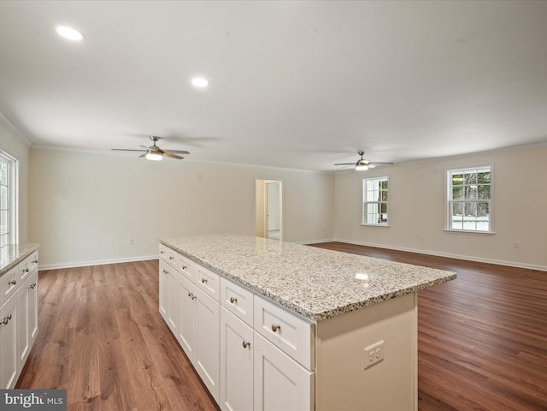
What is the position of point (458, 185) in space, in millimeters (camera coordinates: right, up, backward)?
(4161, 452, -6199)

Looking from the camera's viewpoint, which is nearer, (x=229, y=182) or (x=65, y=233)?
(x=65, y=233)

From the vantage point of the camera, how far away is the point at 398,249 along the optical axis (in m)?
7.27

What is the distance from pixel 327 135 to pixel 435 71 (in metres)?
2.14

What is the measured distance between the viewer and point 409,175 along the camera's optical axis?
702 centimetres

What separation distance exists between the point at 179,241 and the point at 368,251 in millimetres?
5584

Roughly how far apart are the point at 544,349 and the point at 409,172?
5.29m

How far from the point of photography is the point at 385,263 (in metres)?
1.75

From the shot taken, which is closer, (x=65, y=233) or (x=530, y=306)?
(x=530, y=306)

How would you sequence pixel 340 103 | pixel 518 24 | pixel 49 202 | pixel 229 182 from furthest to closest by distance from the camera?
1. pixel 229 182
2. pixel 49 202
3. pixel 340 103
4. pixel 518 24

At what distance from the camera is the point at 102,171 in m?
5.66

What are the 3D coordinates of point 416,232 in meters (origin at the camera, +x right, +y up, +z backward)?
(3.58, -0.67, -6.90)

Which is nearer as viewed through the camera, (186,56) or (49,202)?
(186,56)

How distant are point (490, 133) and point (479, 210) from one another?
2.34 meters

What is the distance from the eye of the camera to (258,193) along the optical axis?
9.76 m

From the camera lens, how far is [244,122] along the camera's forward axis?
3.68 metres

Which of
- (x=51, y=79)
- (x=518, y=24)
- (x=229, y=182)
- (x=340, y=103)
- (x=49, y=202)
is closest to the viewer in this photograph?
(x=518, y=24)

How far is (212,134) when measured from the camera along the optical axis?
4.32 metres

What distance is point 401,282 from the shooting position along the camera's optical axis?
130 centimetres

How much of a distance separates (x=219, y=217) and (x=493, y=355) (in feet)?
19.2

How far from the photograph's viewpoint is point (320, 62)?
84.8 inches

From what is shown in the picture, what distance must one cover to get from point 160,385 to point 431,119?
399 cm

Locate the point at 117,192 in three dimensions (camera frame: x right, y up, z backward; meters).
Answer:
(-3.28, 0.28, -5.80)
